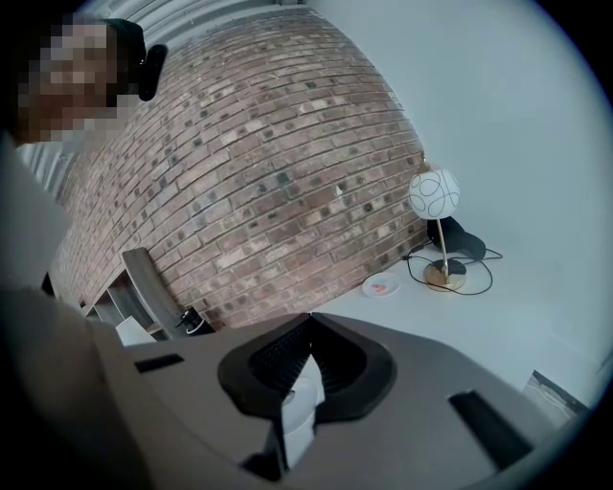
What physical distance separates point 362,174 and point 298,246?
1.246ft

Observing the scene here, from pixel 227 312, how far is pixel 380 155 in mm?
931

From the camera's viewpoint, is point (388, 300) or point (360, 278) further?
point (360, 278)

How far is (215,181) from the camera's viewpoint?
45.0cm

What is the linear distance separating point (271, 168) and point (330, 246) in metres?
0.36

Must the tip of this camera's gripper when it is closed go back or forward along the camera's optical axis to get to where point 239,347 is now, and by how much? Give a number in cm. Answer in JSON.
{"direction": "back", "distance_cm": 5.1}

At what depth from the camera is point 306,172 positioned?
497mm

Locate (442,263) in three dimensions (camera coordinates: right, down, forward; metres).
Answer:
(0.481, 0.080, 0.419)

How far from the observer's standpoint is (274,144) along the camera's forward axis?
0.46 meters

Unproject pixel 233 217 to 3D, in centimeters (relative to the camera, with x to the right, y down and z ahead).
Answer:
(-27.5, -8.6, 48.2)

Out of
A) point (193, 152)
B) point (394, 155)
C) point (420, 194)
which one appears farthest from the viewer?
point (394, 155)

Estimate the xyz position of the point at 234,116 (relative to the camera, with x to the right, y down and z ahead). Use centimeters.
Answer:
(-29.2, -48.3, 41.6)

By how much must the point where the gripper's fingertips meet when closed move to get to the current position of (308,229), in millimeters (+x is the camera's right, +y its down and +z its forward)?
(3, -99, 425)

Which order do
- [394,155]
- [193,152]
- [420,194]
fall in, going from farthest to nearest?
1. [394,155]
2. [193,152]
3. [420,194]

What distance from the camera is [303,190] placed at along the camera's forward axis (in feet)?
1.66

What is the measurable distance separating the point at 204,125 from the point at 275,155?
1.084ft

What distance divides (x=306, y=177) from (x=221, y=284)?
20.68 inches

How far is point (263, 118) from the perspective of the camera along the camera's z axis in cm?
43.7

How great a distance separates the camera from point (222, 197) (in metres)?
0.46

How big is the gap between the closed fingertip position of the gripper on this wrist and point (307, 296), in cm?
49.7

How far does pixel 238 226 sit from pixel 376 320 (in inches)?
22.04

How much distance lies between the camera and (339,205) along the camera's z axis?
534 mm

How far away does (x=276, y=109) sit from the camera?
1.435ft

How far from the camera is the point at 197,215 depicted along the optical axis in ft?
1.50

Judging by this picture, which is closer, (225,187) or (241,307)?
(225,187)

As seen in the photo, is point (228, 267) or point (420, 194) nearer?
point (420, 194)

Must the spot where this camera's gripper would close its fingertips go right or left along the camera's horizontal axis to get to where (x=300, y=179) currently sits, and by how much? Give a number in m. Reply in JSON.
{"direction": "left", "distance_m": 0.028}
